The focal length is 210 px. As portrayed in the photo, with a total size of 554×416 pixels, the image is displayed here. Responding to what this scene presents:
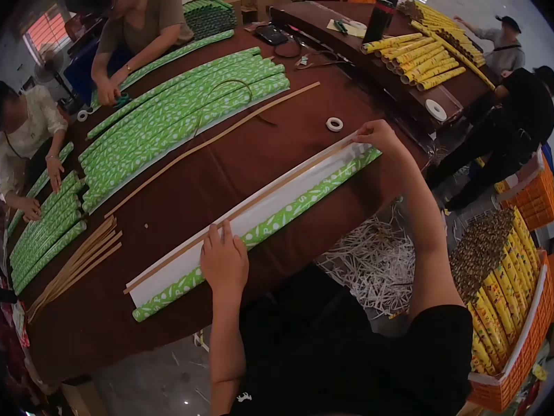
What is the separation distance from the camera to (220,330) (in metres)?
0.32

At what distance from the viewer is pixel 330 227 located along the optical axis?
1.396ft

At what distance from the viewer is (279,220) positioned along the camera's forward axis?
1.350 feet

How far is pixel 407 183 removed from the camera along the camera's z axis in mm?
359

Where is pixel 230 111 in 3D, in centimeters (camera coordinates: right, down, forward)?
(-12.3, -25.6, 51.7)

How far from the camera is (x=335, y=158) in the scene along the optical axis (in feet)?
1.56

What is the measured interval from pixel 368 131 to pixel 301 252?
1.016ft

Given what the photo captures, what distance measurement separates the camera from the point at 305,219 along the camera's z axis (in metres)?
0.42

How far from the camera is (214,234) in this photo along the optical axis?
1.275 feet

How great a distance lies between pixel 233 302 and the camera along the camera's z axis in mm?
337

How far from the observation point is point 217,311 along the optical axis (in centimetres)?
32.8

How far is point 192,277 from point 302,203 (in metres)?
0.26

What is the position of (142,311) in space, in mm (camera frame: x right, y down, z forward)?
(-281, 214, 338)

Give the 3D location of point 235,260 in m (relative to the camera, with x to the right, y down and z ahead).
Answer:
(-0.073, 0.092, 0.359)
